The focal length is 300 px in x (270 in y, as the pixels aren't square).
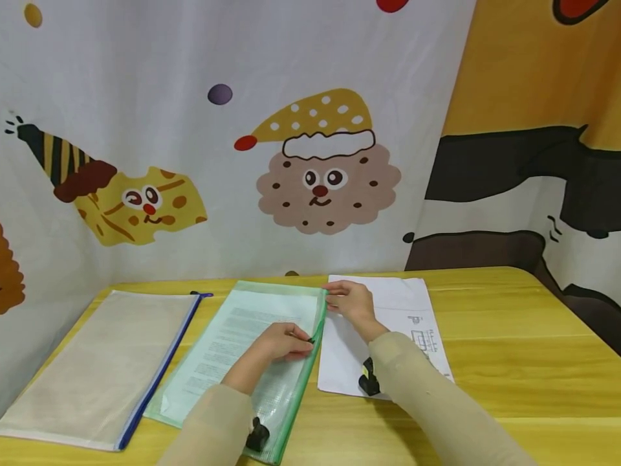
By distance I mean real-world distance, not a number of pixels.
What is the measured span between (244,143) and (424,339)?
1.662 ft

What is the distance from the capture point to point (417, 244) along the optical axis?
0.709 meters

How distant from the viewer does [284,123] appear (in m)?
0.491

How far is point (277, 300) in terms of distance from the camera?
2.103 feet

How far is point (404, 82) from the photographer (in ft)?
1.556

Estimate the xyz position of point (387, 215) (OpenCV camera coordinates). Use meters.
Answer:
(0.157, -0.039, 0.640)

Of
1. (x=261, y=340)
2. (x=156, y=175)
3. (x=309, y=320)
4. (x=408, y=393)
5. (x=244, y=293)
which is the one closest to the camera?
(x=408, y=393)

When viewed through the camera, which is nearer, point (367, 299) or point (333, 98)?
point (333, 98)

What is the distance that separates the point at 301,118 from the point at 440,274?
0.506 metres

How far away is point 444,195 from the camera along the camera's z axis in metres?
0.627

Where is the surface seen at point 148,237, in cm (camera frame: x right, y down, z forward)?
(-35.2, 1.2, 62.8)

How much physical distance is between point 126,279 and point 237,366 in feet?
1.557

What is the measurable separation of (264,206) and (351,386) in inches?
14.95

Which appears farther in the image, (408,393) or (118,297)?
(118,297)

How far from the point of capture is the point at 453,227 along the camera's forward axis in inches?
26.98

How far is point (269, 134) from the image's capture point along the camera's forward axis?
50.0 cm

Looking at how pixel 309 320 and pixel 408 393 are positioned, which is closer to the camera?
pixel 408 393

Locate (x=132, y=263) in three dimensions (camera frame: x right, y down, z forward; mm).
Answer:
(-422, 81, 677)

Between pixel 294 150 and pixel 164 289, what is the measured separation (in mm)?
510

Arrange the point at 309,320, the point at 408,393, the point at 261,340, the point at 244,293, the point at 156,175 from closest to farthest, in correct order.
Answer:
the point at 408,393 → the point at 261,340 → the point at 156,175 → the point at 309,320 → the point at 244,293

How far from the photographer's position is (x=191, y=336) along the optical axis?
1.903 ft

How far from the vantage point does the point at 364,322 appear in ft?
1.638

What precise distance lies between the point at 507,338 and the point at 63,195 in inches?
34.23
